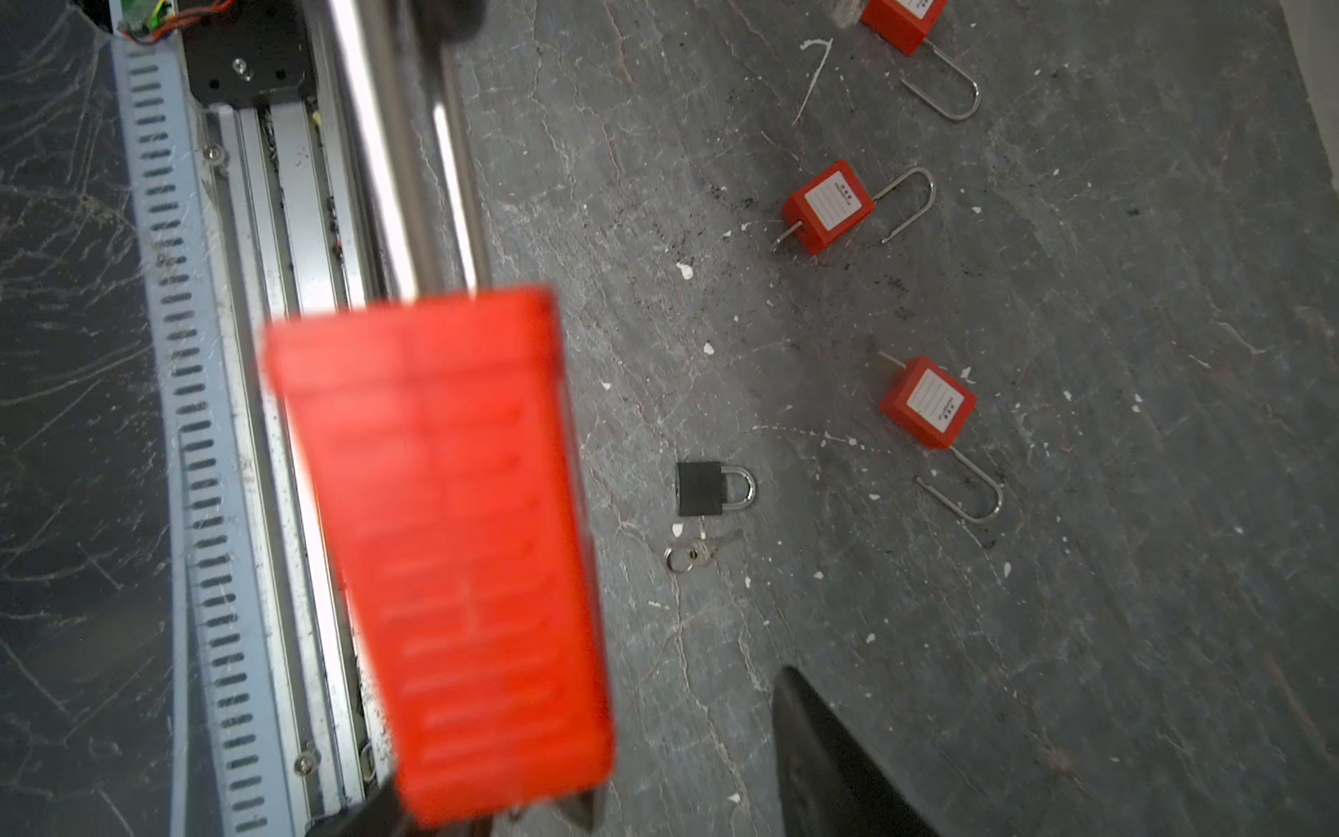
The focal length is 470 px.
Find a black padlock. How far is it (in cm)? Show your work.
Position in the image: (704, 492)
Opposite edges: (676, 489), (756, 489)
Apparent size = 756 - 676 = 80 px
Physical size ≈ 5.4 cm
Depth = focal length × physical size / apparent size = 470 × 5.4 / 80 = 31.7 cm
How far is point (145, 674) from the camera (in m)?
0.271
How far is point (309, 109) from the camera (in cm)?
31.2
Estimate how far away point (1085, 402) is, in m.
0.331
